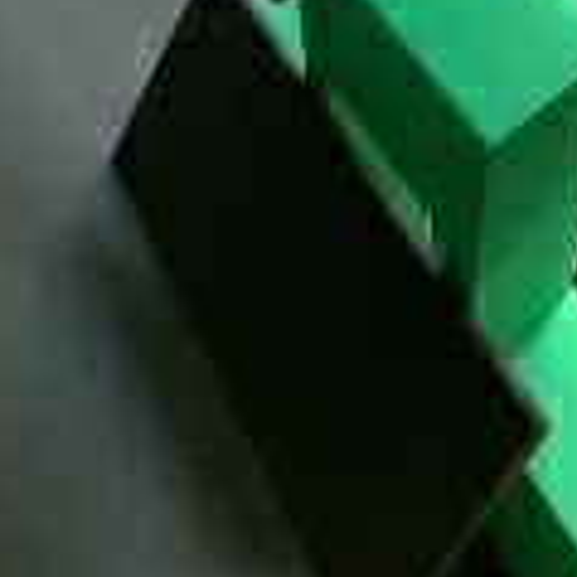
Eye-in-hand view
| the spot at [113, 463] depth value (mm) | 136 |
| measured distance the spot at [404, 269] to the spot at [181, 560] (mm) | 56 |
| the spot at [482, 356] z distance from camera (mm) | 133 |
| closer one (the spot at [181, 560], the spot at [332, 385]) | spot at [181, 560] |
| d(the spot at [113, 463], the spot at [395, 560]) (mm) | 52 |
| point-to-point distance the spot at [298, 133]–the spot at [482, 356] (mm) | 57 |
